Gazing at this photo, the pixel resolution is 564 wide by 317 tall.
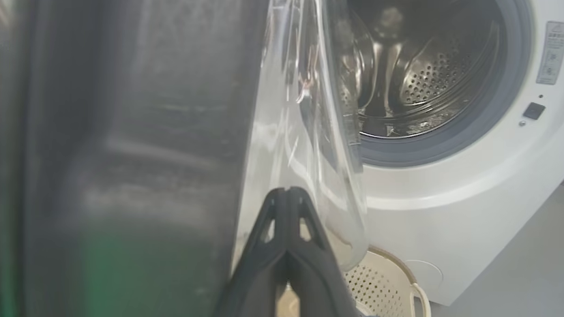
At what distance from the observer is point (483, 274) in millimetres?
775

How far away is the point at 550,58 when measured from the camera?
1.284 ft

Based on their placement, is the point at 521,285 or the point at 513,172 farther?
the point at 521,285

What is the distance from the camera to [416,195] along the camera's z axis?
560 millimetres

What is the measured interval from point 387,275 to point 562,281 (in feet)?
1.733

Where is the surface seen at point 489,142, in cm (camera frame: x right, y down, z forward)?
(30.1, -2.3, 47.8)

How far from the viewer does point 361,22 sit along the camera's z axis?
45.1 cm

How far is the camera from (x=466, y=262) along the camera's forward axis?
600mm

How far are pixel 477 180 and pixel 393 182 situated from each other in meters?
0.126

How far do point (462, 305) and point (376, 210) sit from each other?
12.79 inches

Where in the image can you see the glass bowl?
[303,103]

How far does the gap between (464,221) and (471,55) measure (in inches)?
10.72

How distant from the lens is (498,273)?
2.583ft

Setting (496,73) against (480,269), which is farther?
(480,269)

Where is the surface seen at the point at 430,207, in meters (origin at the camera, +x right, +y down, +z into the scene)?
(0.242, 0.080, 0.549)

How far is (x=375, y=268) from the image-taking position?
2.076 ft

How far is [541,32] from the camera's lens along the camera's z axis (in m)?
0.377

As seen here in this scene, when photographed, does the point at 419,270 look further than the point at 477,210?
Yes
